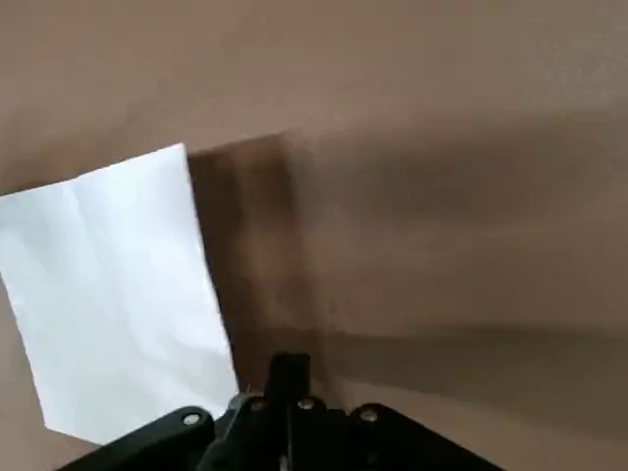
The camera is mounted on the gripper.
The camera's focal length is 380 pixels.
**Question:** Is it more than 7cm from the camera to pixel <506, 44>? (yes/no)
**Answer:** Yes.

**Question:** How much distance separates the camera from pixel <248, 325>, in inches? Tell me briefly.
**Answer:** The z-distance from the camera to pixel <248, 325> is 7.4in.

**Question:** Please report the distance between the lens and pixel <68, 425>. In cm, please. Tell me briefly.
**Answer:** The camera sees pixel <68, 425> at a depth of 32.7cm.

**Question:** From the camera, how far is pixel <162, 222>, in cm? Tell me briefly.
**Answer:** Seen from the camera, pixel <162, 222> lies at a depth of 18.6cm.

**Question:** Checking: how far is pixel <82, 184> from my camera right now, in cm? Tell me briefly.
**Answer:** Looking through the camera, pixel <82, 184> is about 22.1cm away.

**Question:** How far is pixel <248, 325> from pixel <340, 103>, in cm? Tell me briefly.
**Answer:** As the crow flies, pixel <248, 325> to pixel <340, 103> is 11.4cm.

